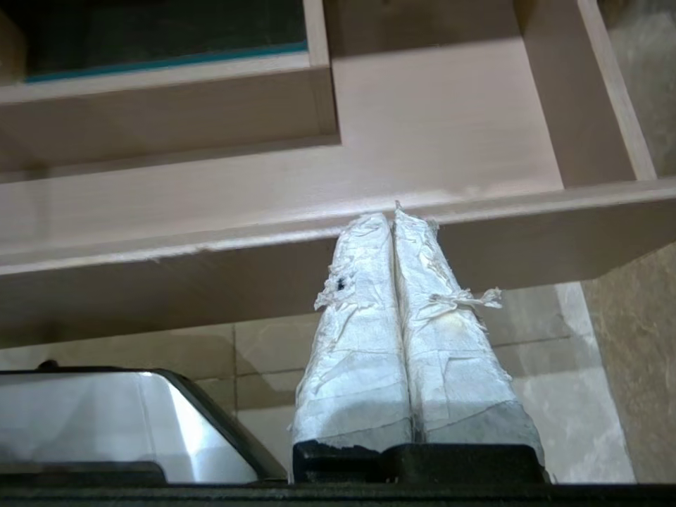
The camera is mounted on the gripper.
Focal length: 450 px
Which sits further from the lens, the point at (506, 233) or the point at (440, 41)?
The point at (440, 41)

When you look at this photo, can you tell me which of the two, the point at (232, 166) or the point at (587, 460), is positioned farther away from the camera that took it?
The point at (587, 460)

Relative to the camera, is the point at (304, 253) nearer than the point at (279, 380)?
Yes

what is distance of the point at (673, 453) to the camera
52.7 centimetres

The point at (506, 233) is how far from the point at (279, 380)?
47.5 centimetres

